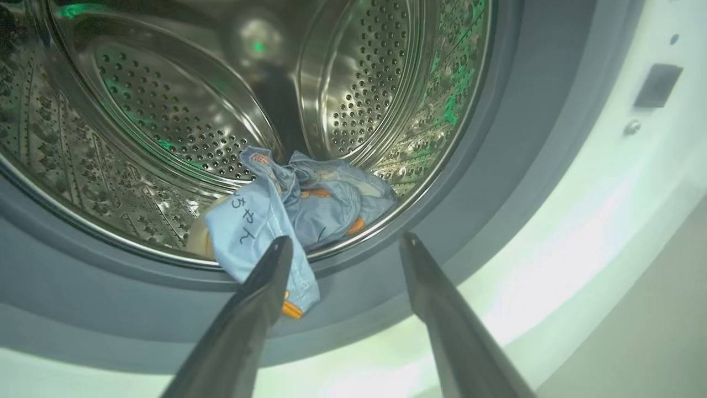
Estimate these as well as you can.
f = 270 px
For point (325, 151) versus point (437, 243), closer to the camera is point (437, 243).
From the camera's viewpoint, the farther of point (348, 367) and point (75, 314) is point (348, 367).
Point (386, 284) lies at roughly 18.4 centimetres from the camera.
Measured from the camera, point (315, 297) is 17.7 centimetres away.
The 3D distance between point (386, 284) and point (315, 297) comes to 4.8 centimetres.
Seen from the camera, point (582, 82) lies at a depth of 11.0 centimetres.
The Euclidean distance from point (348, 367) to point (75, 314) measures 15.2 centimetres.
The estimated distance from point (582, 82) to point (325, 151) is 38.8 centimetres.
